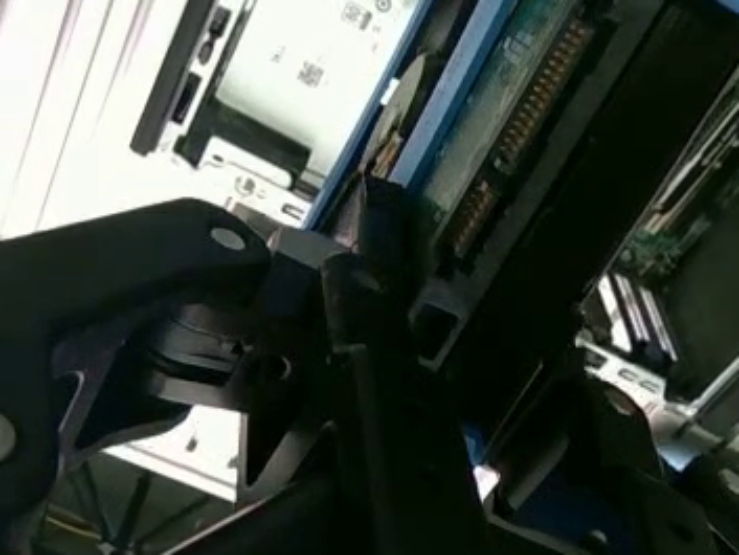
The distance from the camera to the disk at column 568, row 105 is 11 cm.
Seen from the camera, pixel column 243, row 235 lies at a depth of 11 cm.
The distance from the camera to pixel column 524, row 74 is 12 cm.
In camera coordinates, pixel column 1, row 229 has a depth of 63 cm.
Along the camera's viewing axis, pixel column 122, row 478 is 180 cm out.
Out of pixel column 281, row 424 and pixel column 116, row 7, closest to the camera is pixel column 281, row 424.
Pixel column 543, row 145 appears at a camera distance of 12 cm.
